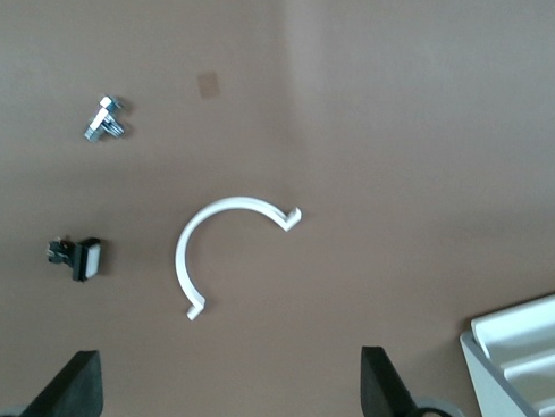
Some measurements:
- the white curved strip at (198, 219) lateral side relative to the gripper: left
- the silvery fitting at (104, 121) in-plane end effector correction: 179 millimetres to the left, 114 millimetres up
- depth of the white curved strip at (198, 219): 558 millimetres
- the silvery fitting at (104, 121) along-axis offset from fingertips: 377 millimetres
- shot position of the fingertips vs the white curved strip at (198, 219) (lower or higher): lower
